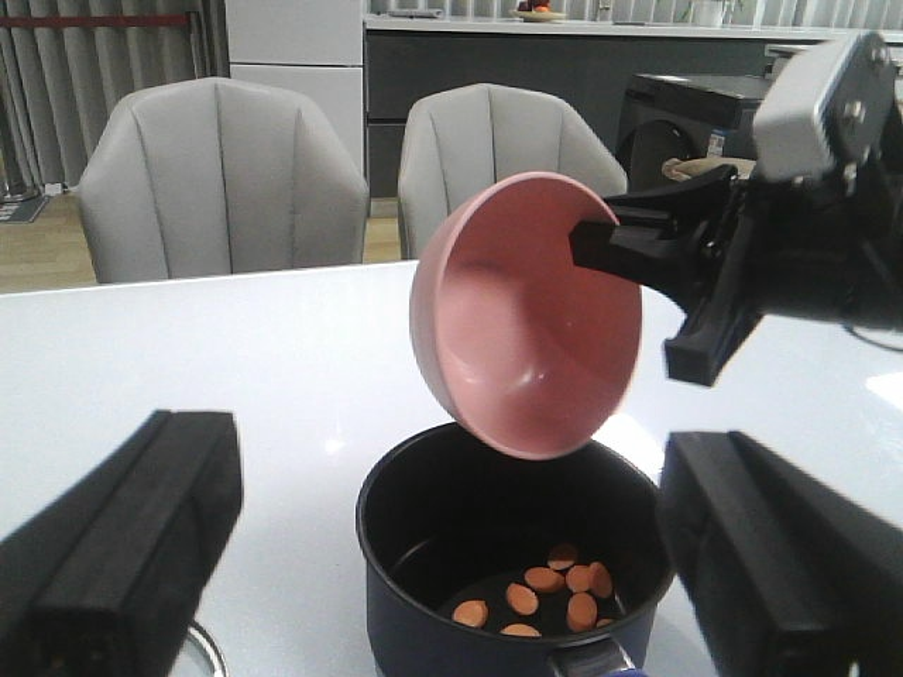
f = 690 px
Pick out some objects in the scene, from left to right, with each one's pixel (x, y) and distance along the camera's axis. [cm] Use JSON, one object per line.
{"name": "metal ring", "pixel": [196, 635], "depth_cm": 38.8}
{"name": "gray upholstered chair", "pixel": [210, 175], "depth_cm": 128.1}
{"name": "black pot", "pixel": [446, 519], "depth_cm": 46.0}
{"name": "gray upholstered chair", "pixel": [459, 143], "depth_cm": 136.8}

